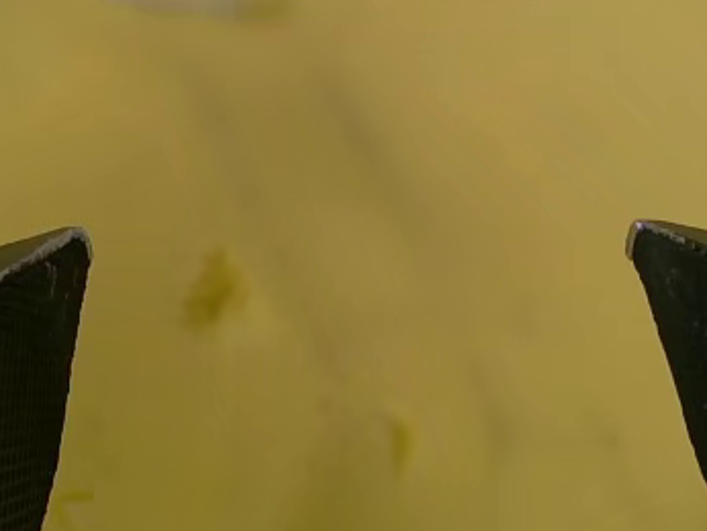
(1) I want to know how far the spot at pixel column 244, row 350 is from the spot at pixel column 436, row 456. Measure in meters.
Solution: About 0.043 m
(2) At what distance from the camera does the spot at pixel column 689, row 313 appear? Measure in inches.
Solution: About 3.7 in
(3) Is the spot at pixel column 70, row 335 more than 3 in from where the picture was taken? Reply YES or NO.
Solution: YES
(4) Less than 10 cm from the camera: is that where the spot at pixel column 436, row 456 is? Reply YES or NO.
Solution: NO
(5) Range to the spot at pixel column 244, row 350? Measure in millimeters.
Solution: About 163 mm
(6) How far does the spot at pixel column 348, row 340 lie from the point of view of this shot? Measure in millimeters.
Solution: About 168 mm
